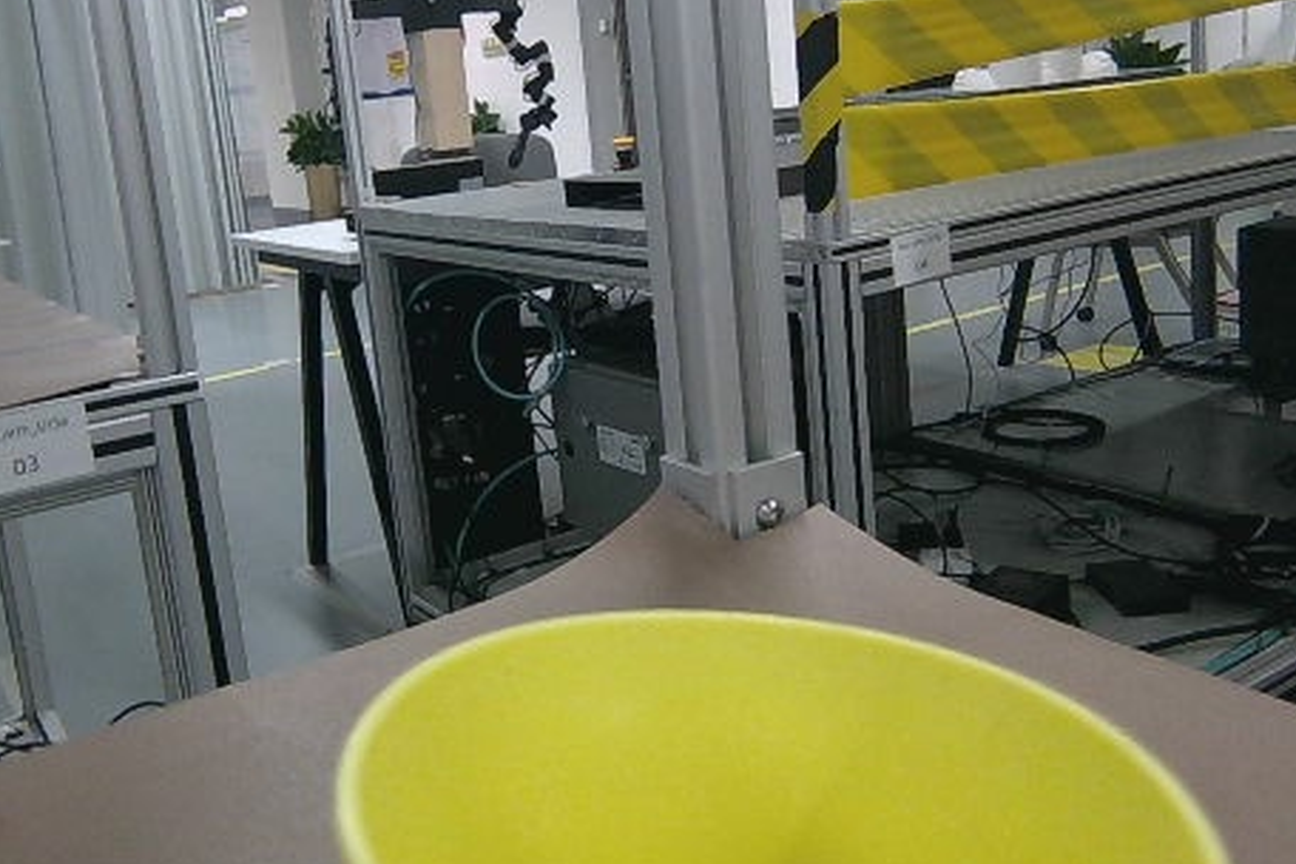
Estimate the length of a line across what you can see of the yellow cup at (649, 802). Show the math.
True size ≈ 8.9 cm
Opposite edges: (339, 802), (1192, 802)
Apparent size = 1192 - 339 = 853 px
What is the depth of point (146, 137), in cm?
92.1
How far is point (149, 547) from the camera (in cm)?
94.5
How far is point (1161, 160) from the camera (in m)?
1.577
